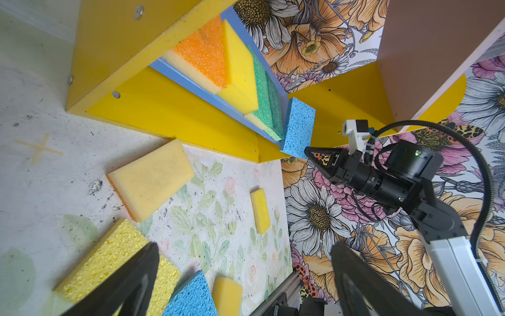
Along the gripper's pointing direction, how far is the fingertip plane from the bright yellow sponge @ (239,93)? 15.5 centimetres
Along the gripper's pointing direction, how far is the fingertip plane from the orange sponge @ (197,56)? 11.2 centimetres
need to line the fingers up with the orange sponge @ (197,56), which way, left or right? Left
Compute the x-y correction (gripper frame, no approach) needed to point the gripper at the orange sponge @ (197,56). Left by 4.0 centimetres; up by 8.8 centimetres
